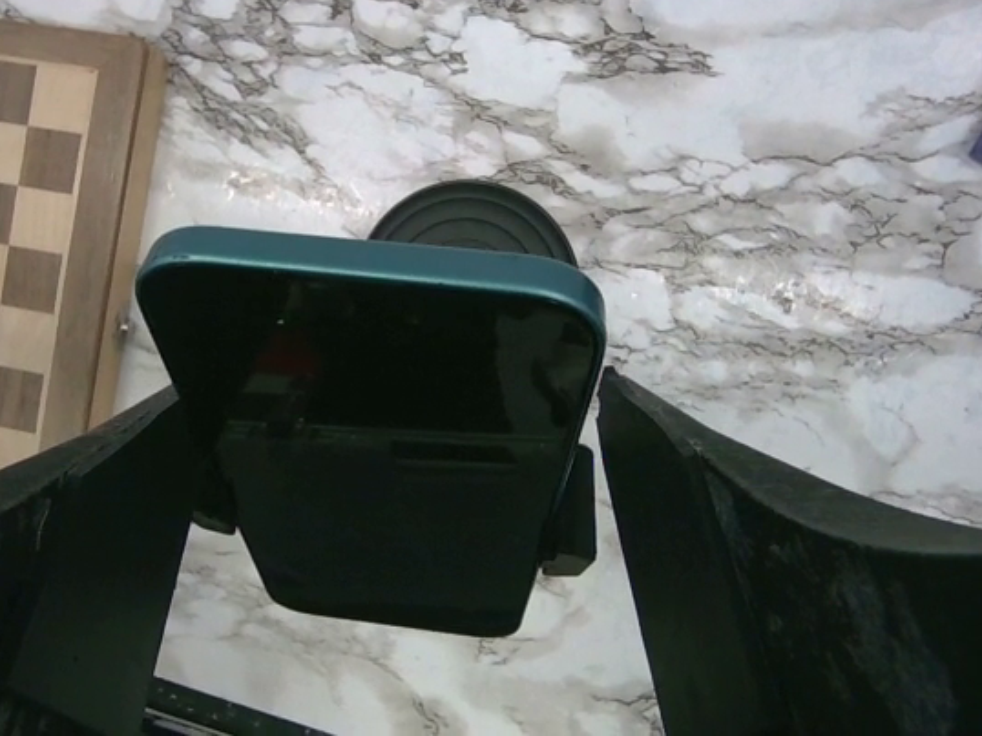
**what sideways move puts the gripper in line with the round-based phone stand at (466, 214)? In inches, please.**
1.0 inches to the right

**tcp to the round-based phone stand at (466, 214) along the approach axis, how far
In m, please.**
0.178 meters

